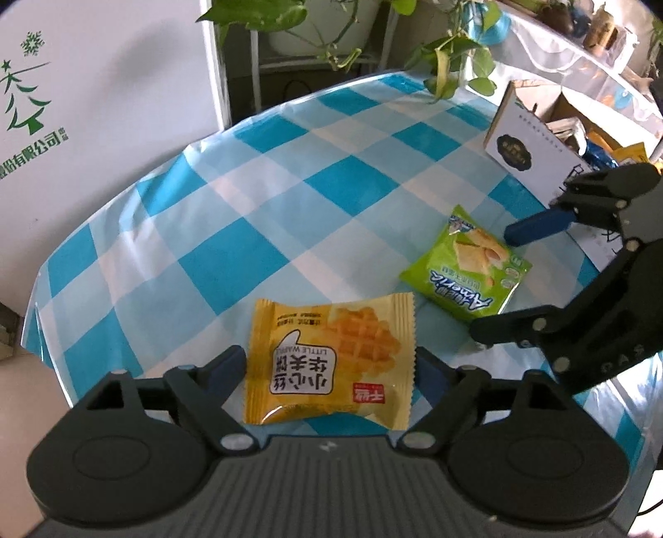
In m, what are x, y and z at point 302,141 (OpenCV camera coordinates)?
(-0.023, -0.125, 0.264)

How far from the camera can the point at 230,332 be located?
0.165 meters

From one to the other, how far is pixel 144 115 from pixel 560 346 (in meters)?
0.340

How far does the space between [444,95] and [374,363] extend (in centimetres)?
35.9

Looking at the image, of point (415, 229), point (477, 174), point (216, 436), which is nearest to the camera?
point (216, 436)

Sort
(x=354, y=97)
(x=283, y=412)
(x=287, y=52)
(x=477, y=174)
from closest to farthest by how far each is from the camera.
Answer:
(x=283, y=412)
(x=477, y=174)
(x=354, y=97)
(x=287, y=52)

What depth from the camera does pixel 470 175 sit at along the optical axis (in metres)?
0.249

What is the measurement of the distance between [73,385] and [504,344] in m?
0.276

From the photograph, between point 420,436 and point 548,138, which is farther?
point 548,138

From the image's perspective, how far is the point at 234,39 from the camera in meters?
0.390

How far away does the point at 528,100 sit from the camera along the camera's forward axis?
0.234m

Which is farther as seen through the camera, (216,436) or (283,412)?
(283,412)

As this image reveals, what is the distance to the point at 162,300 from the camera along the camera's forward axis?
0.571 feet

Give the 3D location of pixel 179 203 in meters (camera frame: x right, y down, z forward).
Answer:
(-0.117, -0.059, 0.219)

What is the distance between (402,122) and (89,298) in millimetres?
331

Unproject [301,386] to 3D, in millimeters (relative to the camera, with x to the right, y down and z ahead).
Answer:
(-12, 50, 135)

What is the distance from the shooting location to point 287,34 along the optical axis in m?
0.420

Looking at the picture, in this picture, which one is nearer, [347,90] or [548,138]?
[548,138]

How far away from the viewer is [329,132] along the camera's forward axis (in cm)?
27.5

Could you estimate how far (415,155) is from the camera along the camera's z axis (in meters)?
0.258

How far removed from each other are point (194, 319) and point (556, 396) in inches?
6.97

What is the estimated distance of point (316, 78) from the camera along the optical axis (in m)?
0.627

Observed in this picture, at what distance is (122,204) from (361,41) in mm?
514
